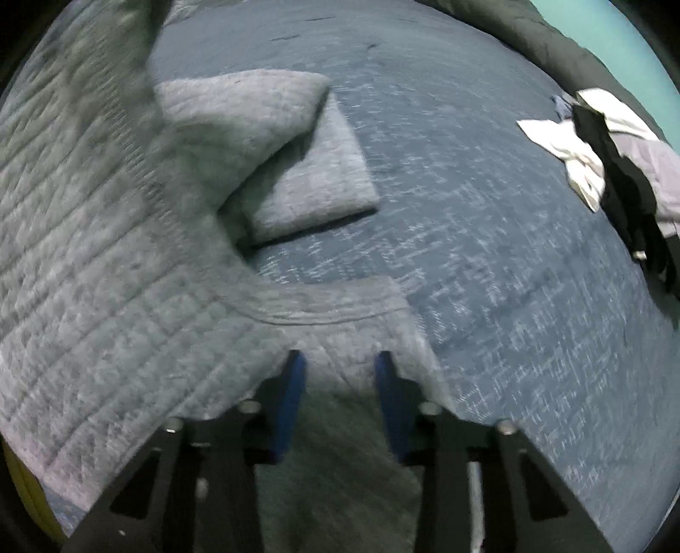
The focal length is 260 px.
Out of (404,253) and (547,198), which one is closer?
(404,253)

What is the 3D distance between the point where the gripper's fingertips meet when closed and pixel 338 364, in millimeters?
10

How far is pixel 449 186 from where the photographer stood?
0.541 ft

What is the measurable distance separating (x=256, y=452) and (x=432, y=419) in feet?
0.175

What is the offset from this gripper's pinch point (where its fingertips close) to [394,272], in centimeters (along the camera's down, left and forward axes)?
(-4.7, -2.9, 1.3)

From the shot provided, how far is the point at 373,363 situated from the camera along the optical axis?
118 mm

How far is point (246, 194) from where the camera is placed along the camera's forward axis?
0.479 ft

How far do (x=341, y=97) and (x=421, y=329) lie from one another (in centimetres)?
20.8

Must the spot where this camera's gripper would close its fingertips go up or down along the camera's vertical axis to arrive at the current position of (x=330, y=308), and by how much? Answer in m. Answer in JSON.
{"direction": "up", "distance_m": 0.029}

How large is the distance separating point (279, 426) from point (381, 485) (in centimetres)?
6.8

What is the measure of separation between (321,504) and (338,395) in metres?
0.057

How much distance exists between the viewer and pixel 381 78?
0.209 m

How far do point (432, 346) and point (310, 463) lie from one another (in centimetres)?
8.5

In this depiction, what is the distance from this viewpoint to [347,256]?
14.3 centimetres

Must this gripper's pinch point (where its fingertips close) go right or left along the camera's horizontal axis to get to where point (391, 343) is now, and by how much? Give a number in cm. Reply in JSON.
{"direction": "right", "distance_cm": 2.4}

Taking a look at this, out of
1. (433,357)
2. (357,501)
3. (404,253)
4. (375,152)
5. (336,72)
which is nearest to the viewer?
(357,501)

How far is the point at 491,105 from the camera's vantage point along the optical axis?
0.220m

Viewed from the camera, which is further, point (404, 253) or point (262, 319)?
point (404, 253)

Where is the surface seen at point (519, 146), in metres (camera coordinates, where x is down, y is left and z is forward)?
(-0.159, -0.195, 0.199)

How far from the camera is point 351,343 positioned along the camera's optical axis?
12.4 centimetres

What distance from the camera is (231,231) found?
0.469ft

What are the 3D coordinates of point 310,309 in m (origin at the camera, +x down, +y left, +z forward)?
(0.008, 0.014, 0.129)

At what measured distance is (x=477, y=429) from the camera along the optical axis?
2.63 inches

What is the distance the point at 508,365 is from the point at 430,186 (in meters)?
0.128

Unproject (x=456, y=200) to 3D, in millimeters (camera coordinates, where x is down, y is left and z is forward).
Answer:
(-64, -81, 162)

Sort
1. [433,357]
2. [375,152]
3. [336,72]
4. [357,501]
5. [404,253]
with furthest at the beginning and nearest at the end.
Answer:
[336,72] > [375,152] > [404,253] > [433,357] > [357,501]

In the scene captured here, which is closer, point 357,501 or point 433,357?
point 357,501
